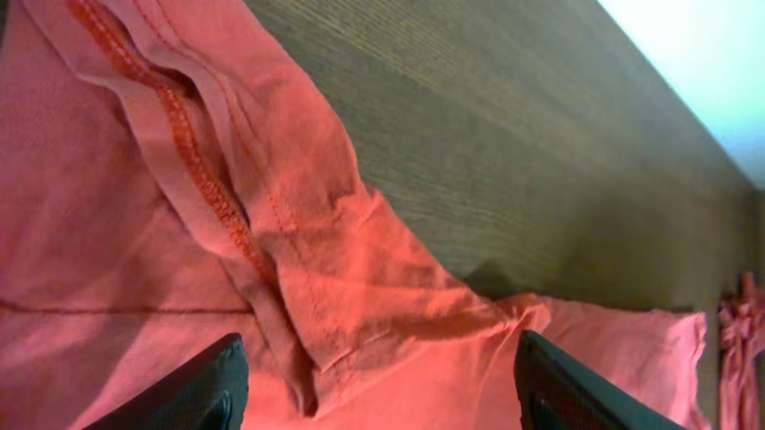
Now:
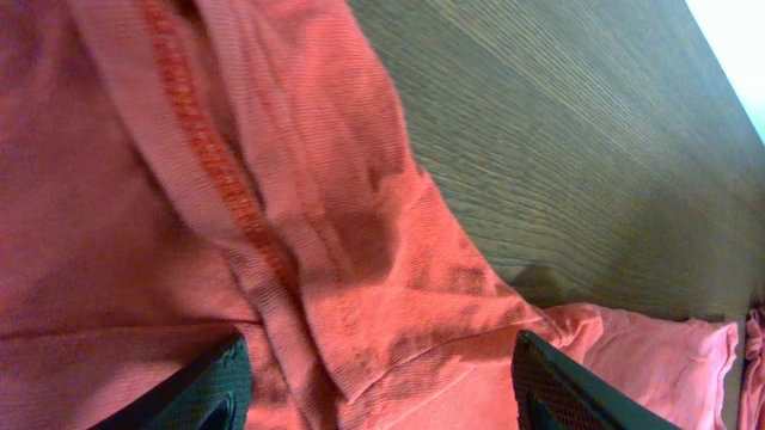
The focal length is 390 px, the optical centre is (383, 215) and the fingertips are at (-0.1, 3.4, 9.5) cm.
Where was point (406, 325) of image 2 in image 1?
[368, 313]
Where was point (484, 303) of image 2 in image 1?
[436, 295]
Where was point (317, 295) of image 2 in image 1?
[292, 290]
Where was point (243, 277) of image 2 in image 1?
[236, 278]
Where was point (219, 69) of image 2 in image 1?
[213, 130]
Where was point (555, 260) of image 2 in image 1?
[506, 259]
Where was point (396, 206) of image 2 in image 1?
[352, 219]
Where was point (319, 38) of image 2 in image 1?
[285, 100]
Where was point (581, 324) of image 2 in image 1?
[526, 311]
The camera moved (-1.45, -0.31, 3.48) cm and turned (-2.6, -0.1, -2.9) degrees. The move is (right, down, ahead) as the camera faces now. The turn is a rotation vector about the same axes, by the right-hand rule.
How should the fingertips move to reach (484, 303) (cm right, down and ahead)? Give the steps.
In image 1: (436, 295)
Lens distortion: small
Corrected for the turn = (436, 295) rotated by (2.6, 0.1, 2.9) degrees = (433, 279)
Parallax in x = 433 − 484 = -51 px
Pixels from centre = 433 − 383 = 50 px
Depth = (focal length × move right − pixels from centre × move ahead) / parallax = (390 × (-1.45) − 50 × 3.48) / (-51) = (-565.5 − 174) / (-51) = -739.5 / (-51) = 14.5 cm
Right of the camera = (x − centre x) × depth / focal length = (484 − 383) × 14.5 / 390 = 3.8 cm
Down from the camera = (y − centre y) × depth / focal length = (303 − 215) × 14.5 / 390 = 3.3 cm
Offset = (right, down, depth) − fingertips = (3.8, 3.3, 14.5) − (-0.1, 3.4, 9.5) = (3.9, -0.1, 5.0) cm
Between the fingers? no
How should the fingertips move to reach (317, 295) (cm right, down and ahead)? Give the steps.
In image 1: (292, 290)
Lens distortion: small
Corrected for the turn = (292, 290) rotated by (2.6, 0.1, 2.9) degrees = (290, 267)
Parallax in y = 267 − 295 = -28 px
Pixels from centre = 267 − 215 = 52 px
Depth = (focal length × move down − pixels from centre × move ahead) / parallax = (390 × (-0.31) − 52 × 3.48) / (-28) = (-120.9 − 180.96) / (-28) = -301.86 / (-28) = 10.8 cm
Right of the camera = (x − centre x) × depth / focal length = (317 − 383) × 10.8 / 390 = -1.8 cm
Down from the camera = (y − centre y) × depth / focal length = (295 − 215) × 10.8 / 390 = 2.2 cm
Offset = (right, down, depth) − fingertips = (-1.8, 2.2, 10.8) − (-0.1, 3.4, 9.5) = (-1.7, -1.2, 1.3) cm
Between the fingers? no
